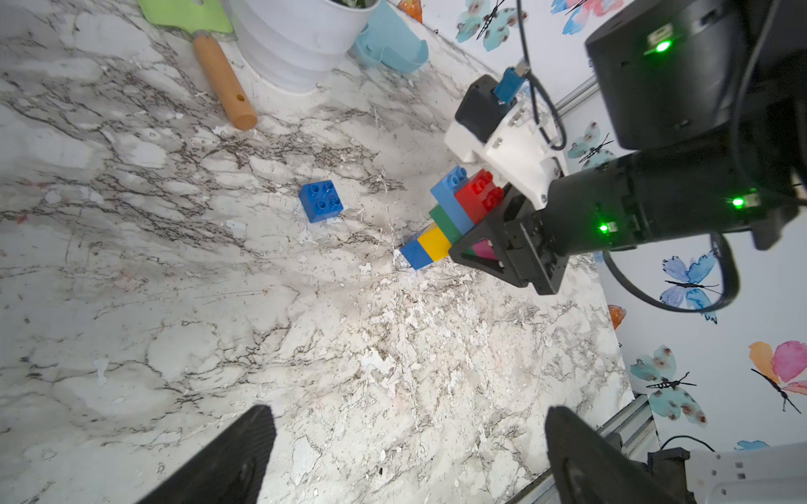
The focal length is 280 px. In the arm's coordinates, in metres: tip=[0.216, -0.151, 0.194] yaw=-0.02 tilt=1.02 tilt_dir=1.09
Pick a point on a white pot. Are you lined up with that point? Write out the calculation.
White pot: at (295, 35)
Going straight down, the gripper lands at: (276, 397)
Offset right in the image ≈ -0.049 m (measured in the arm's xy plane; from this camera angle, the point appears right of the landing spot)
Offset up in the image ≈ 0.271 m
Image right, in the arm's axes = (cos(yaw), sin(yaw)) = (cos(-0.02), sin(-0.02)) = (1.000, -0.020)
Image up, in the arm's axes = (-sin(yaw), cos(yaw)) = (0.020, 1.000)
Move = offset right · image right + offset up · image up = -0.049 · (1.000, -0.020) + 0.271 · (0.020, 1.000) = (-0.044, 0.272) m
Target = tip + move = (0.216, -0.151) + (-0.044, 0.272) = (0.172, 0.121) m
Length of the move = √((-0.044)² + 0.272²) = 0.276 m
Lined up (within 0.02 m)? 0.276 ≥ 0.02, so no
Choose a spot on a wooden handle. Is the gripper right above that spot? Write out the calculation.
Wooden handle: at (208, 51)
Going straight down, the gripper lands at: (276, 397)
Offset right in the image ≈ -0.109 m
Offset up in the image ≈ 0.268 m
Image right, in the arm's axes = (cos(yaw), sin(yaw)) = (cos(-0.02), sin(-0.02)) = (1.000, -0.020)
Image up, in the arm's axes = (-sin(yaw), cos(yaw)) = (0.020, 1.000)
Move = offset right · image right + offset up · image up = -0.109 · (1.000, -0.020) + 0.268 · (0.020, 1.000) = (-0.104, 0.270) m
Target = tip + move = (0.216, -0.151) + (-0.104, 0.270) = (0.112, 0.119) m
Length of the move = √((-0.104)² + 0.270²) = 0.289 m
Lined up (within 0.02 m)? 0.289 ≥ 0.02, so no
